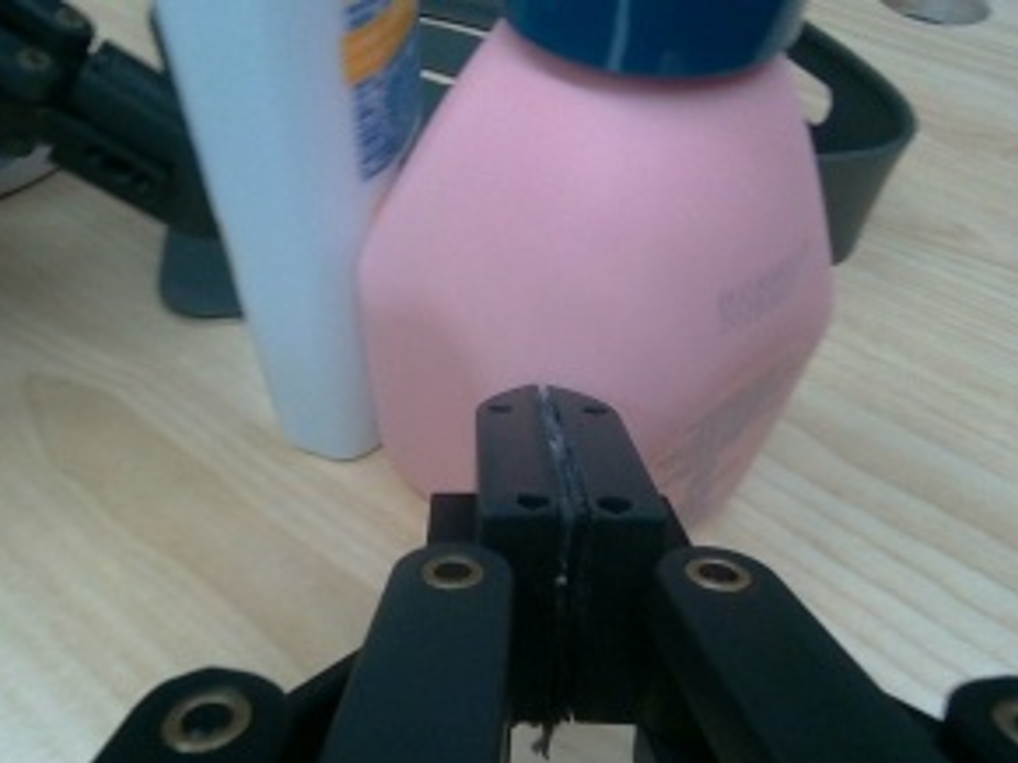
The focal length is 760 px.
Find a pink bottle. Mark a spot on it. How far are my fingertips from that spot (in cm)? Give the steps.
Where the fingertips would meet: pixel (523, 477), depth: about 11.2 cm
Pink bottle: pixel (596, 253), depth: about 10.8 cm
Forward = object depth - fingertip depth = 10.8 - 11.2 = -0.4 cm
Right of the fingertips: about 1.0 cm
Down from the fingertips: about -3.2 cm
Straight-line distance = sqrt(forward^2 + right^2 + down^2) = sqrt((-0.4)^2 + 1.0^2 + (-3.2)^2) = 3.4 cm
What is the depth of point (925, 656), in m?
0.163
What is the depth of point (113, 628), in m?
0.163
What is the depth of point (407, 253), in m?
0.135
